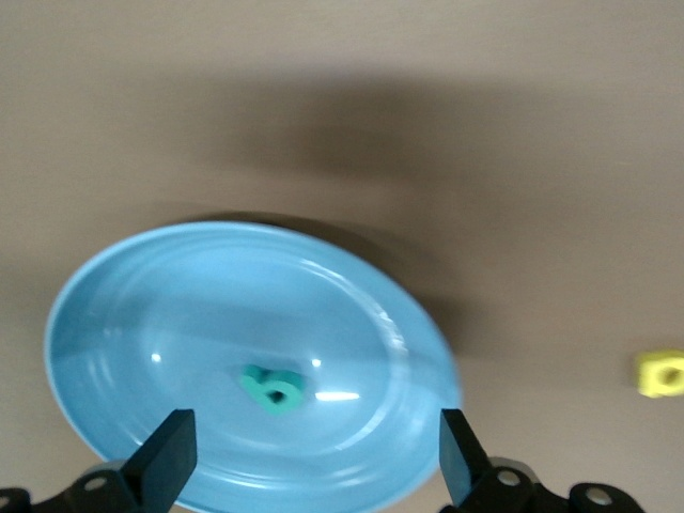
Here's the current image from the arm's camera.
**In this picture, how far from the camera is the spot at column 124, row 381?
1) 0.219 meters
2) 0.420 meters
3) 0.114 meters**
1) 0.219 meters

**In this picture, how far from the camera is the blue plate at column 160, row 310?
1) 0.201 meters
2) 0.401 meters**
1) 0.201 meters

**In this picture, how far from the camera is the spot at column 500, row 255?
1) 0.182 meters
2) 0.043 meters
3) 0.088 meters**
1) 0.182 meters

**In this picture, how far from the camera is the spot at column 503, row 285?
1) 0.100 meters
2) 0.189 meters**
2) 0.189 meters

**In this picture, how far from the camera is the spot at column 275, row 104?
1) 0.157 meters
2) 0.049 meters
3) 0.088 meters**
1) 0.157 meters

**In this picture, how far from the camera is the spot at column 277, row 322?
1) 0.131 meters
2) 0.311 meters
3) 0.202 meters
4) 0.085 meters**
3) 0.202 meters

